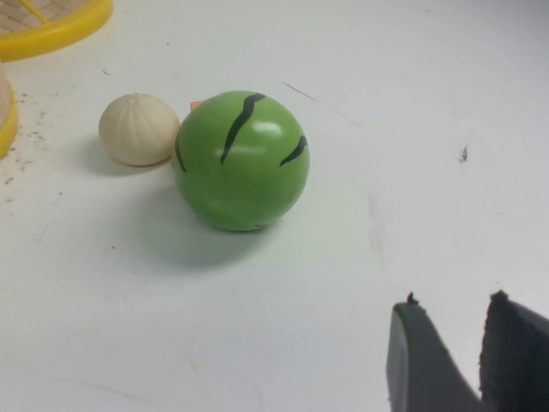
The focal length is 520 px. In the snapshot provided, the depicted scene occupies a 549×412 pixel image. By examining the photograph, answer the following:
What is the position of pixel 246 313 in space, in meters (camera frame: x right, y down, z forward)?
(-0.014, 0.053, 0.257)

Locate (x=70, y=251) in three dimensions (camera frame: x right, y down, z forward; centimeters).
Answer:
(-11.2, 2.5, 28.2)

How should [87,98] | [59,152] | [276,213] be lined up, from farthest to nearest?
[87,98] → [59,152] → [276,213]

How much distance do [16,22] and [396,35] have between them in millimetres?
345

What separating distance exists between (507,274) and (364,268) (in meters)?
0.076

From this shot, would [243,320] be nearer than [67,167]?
Yes

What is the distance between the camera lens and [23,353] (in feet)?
0.766

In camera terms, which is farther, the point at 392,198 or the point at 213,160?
the point at 392,198

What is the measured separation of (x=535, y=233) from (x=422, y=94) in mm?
160

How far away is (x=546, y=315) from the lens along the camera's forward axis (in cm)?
26.5

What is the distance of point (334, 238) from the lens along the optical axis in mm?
298

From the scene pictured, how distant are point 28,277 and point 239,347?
119 mm

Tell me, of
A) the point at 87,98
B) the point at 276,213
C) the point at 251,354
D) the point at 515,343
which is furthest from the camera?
the point at 87,98

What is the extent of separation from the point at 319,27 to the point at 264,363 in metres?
0.373

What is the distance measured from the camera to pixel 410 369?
0.087m

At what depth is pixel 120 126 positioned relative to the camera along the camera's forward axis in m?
0.317

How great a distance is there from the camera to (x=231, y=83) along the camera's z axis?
1.400ft

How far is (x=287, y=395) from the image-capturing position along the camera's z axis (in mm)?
225

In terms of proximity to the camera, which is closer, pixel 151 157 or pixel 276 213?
pixel 276 213

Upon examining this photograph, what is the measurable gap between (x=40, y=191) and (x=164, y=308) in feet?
0.410

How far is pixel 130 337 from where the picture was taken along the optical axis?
0.243 meters

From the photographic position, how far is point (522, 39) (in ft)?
1.659

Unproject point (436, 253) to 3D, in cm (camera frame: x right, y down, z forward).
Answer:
(8.9, 2.6, 29.3)
